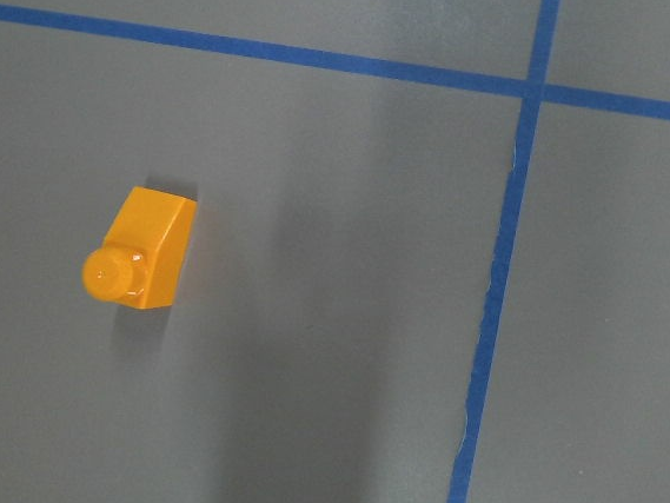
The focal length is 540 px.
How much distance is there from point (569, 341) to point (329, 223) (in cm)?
14.6

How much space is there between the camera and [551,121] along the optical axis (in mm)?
301

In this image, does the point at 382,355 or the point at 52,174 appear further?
the point at 52,174

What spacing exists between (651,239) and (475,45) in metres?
0.144

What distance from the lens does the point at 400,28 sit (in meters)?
0.311

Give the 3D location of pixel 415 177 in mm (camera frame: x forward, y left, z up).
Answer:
(307, -45, 42)

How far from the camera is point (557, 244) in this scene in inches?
11.74

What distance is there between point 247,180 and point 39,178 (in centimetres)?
13.0

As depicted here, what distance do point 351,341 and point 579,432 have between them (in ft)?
0.433

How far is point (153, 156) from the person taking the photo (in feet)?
1.060

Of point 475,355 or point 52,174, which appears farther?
point 52,174

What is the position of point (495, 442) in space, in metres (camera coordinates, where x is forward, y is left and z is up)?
(0.298, -0.087, -0.104)

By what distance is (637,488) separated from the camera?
29.0cm

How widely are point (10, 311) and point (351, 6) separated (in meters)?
0.273

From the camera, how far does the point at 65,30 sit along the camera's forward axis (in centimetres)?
33.2

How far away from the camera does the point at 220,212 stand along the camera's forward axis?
31.8cm

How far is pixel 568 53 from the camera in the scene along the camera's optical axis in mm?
301

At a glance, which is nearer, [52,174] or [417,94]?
[417,94]

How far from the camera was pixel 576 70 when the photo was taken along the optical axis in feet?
0.985

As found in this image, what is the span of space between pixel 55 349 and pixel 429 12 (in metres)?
0.295

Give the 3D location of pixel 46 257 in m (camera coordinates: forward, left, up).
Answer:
(0.328, 0.174, -0.004)
